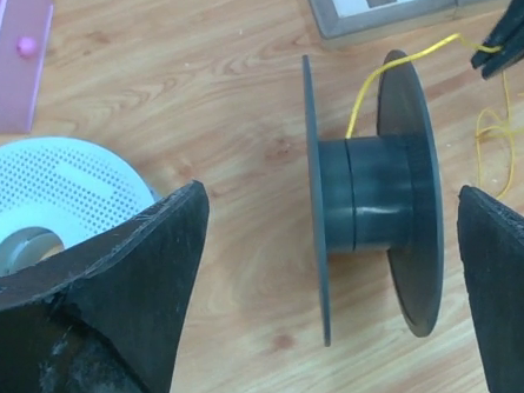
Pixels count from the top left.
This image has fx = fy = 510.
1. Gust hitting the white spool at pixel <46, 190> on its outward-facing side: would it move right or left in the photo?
Right
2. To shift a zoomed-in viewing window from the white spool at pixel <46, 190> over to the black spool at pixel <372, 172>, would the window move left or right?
Right
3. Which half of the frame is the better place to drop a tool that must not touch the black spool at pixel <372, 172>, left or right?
Left
